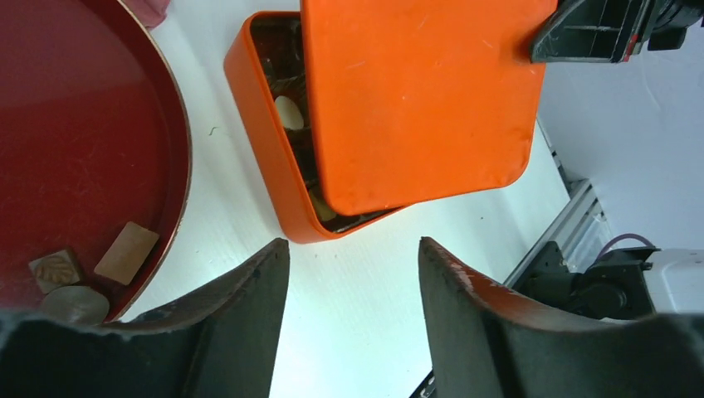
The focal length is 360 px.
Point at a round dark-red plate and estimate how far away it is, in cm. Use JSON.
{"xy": [96, 141], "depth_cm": 24.0}
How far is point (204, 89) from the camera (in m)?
0.292
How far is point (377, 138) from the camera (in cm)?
26.3
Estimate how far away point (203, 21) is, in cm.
30.2
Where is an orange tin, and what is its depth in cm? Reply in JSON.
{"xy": [412, 89], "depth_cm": 25.5}
